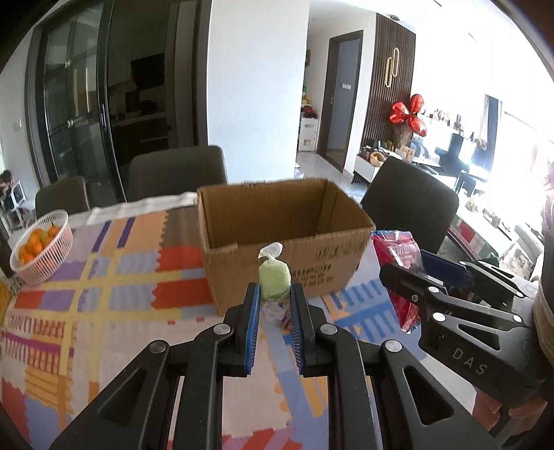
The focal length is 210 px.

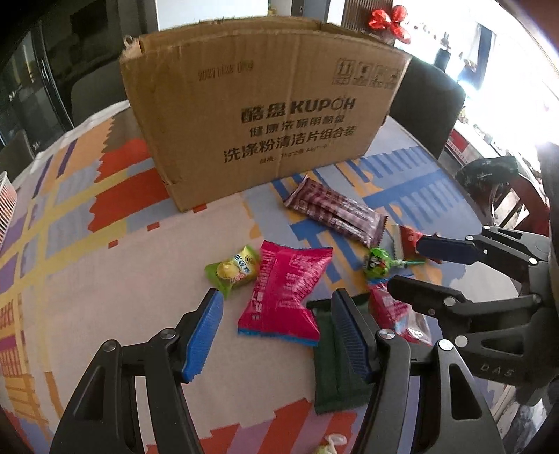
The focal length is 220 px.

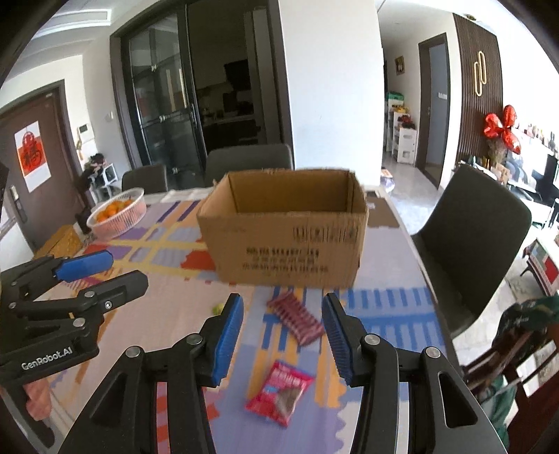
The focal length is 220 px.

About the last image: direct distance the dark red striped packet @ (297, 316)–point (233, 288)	0.13 m
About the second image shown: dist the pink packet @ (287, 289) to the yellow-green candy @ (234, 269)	0.04 m
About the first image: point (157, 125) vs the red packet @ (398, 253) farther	point (157, 125)
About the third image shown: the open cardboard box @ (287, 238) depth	0.28 m
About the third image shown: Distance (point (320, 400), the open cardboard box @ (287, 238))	0.22 m
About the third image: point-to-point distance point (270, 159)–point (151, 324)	0.69 m
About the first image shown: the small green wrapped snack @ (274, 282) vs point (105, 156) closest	the small green wrapped snack @ (274, 282)
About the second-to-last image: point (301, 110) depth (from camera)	0.15 m
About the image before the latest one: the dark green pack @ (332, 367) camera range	0.13 m
